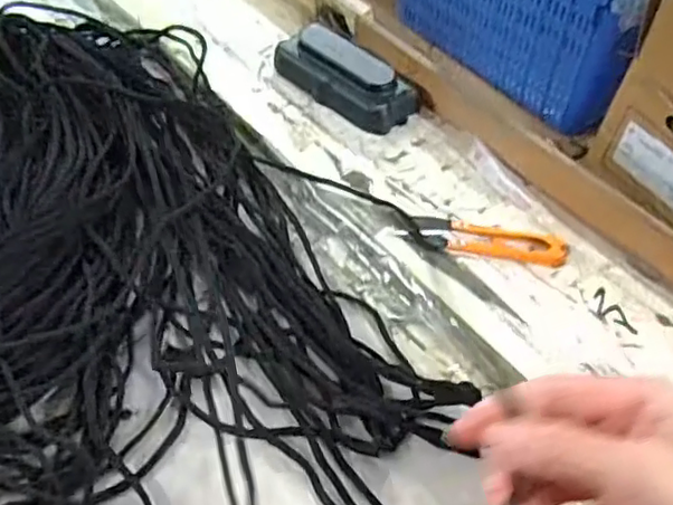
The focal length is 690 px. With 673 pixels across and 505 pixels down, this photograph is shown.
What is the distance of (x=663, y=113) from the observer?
1186mm

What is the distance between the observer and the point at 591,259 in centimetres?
40.7

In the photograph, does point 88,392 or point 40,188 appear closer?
point 88,392

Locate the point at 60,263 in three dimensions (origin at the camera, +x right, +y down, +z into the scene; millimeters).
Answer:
(-153, 6, 384)

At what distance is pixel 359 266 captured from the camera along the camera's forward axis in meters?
0.413

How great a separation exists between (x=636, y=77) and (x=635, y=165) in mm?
171

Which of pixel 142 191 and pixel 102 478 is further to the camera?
pixel 142 191

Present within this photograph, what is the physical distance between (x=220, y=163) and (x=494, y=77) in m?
1.214

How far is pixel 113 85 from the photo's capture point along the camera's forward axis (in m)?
0.473

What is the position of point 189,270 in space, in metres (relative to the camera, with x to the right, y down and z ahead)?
(-0.085, 0.011, 0.400)

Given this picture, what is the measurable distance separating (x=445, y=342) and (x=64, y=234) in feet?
0.740

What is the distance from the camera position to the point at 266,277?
392 millimetres

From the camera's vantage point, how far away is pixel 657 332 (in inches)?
14.80

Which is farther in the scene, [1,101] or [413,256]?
[1,101]

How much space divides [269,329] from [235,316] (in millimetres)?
21

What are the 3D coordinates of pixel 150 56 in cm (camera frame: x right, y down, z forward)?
(-13.7, -14.5, 51.0)

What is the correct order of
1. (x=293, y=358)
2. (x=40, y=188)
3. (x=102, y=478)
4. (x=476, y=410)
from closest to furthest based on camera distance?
1. (x=476, y=410)
2. (x=102, y=478)
3. (x=293, y=358)
4. (x=40, y=188)

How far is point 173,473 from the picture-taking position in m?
0.336

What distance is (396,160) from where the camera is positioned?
45.4 cm

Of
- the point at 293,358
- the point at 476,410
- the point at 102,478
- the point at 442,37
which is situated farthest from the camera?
the point at 442,37

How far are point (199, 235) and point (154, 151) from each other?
2.87 inches

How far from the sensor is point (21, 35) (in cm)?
47.7

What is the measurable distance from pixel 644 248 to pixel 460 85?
1.819 ft
